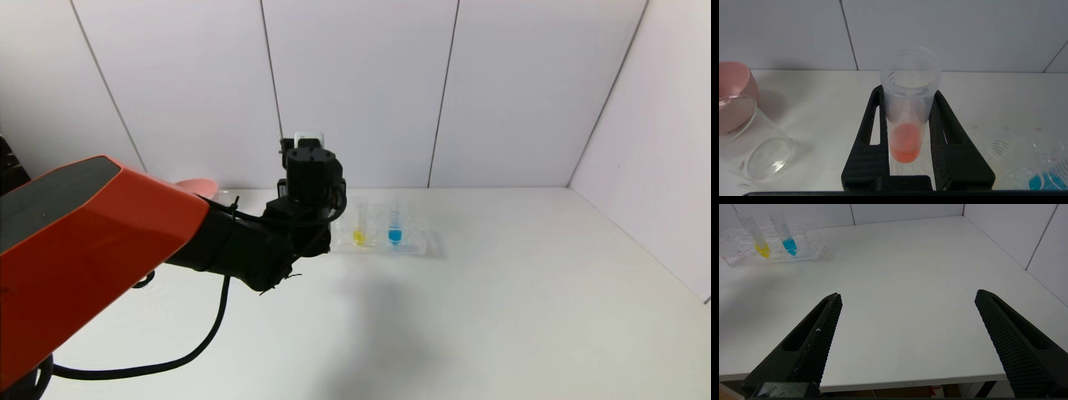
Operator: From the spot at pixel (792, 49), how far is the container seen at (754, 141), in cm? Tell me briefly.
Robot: It's about 19.4 cm.
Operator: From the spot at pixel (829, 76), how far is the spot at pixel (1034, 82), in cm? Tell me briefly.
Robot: It's about 43.3 cm.
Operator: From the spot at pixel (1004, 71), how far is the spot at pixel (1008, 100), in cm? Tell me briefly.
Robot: It's about 7.8 cm.
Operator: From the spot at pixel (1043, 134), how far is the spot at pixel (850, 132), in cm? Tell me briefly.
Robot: It's about 31.6 cm.
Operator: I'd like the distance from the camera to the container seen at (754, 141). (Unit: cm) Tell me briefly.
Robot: About 30.1 cm.
